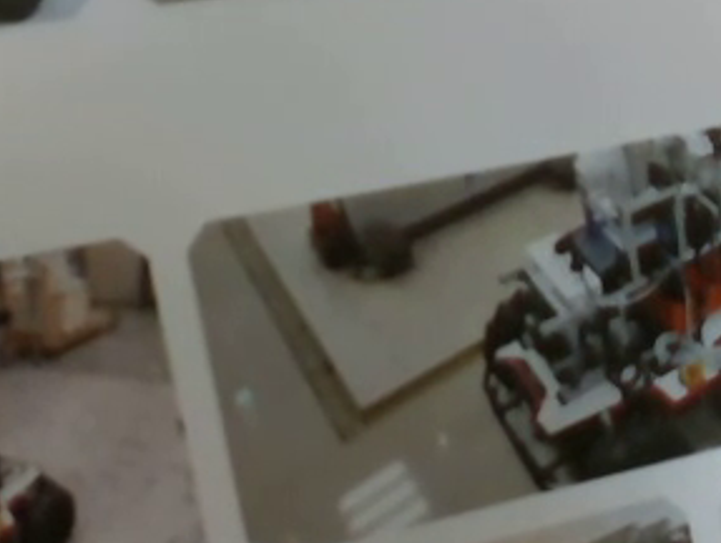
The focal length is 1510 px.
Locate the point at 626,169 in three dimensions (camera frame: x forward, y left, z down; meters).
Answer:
(0.140, -0.024, -0.009)

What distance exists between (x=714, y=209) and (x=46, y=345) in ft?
0.21

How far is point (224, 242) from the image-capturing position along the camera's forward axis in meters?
0.12

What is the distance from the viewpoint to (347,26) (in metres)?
0.13

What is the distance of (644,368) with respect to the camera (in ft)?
0.45

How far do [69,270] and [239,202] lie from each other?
0.02m

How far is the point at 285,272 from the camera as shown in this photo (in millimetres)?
126

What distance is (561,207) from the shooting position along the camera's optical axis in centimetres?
13.7

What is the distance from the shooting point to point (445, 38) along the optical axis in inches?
5.32

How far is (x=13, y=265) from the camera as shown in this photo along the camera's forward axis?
118 millimetres

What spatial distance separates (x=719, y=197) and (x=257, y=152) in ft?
0.15

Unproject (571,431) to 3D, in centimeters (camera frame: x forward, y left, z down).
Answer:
(13.5, -1.8, 1.4)

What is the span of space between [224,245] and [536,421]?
32mm

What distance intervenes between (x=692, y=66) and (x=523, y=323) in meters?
0.03

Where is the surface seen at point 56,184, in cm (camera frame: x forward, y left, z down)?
(12.0, 2.4, -0.7)

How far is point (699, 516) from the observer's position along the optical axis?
13.8cm

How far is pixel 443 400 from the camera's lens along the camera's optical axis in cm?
13.0
